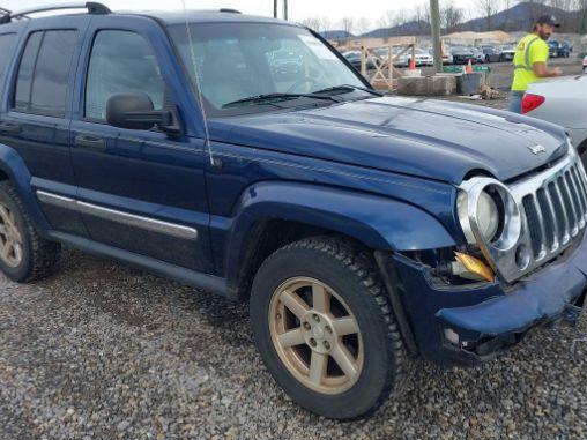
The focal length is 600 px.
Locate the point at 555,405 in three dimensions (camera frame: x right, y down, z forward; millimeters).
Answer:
(1211, 860, 2858)

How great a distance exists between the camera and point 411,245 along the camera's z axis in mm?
2335

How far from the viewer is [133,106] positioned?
9.66 feet

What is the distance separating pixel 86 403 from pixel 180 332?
2.65 feet

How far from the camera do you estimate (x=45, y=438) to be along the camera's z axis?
2757 mm

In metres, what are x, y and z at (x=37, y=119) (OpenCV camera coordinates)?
(-1.69, -0.66, 3.93)

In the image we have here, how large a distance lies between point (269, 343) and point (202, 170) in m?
0.92

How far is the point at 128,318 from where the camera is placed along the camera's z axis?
393cm

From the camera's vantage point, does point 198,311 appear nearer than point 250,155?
No

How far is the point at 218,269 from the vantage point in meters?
3.17

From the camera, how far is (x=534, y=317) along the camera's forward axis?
2385mm

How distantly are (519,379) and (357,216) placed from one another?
134cm

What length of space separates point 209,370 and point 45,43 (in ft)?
8.09

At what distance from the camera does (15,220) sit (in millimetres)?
4424

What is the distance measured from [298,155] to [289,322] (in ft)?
2.69

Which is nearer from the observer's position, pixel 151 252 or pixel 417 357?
pixel 417 357

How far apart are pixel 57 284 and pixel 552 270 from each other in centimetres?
349

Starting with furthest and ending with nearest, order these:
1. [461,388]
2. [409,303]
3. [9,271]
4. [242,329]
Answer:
[9,271]
[242,329]
[461,388]
[409,303]

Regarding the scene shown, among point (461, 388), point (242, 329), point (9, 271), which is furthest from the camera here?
point (9, 271)

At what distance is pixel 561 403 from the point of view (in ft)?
9.42

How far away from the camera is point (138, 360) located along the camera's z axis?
11.1ft

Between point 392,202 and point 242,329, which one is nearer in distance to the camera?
point 392,202

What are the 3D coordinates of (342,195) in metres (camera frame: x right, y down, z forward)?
(0.21, -0.10, 2.54)
